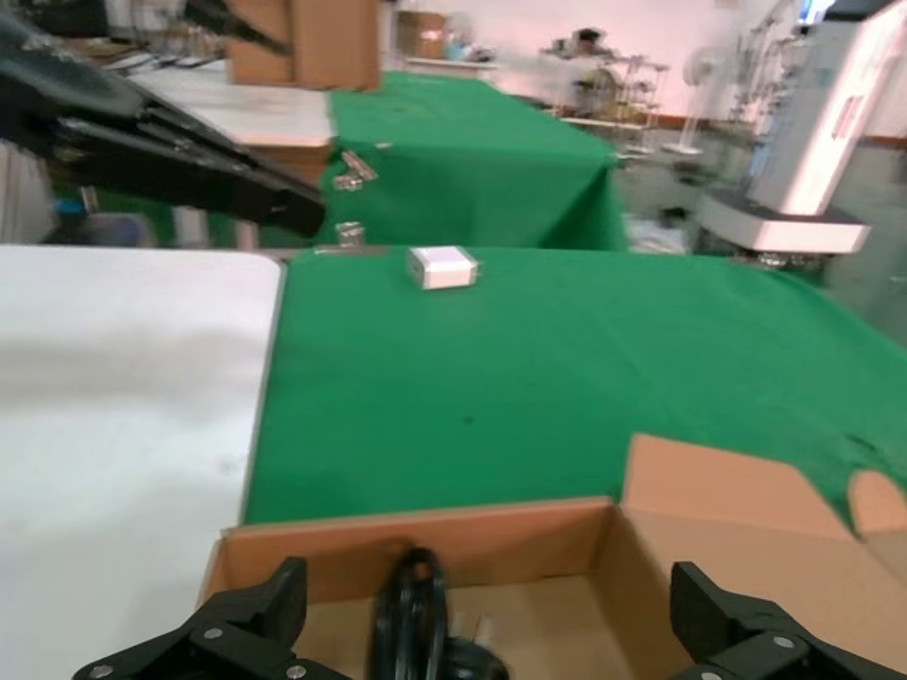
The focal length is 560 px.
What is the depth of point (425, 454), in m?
0.36
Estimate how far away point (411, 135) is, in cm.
109.5
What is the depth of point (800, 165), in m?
2.58
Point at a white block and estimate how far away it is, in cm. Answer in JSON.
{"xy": [440, 268], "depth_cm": 55.1}
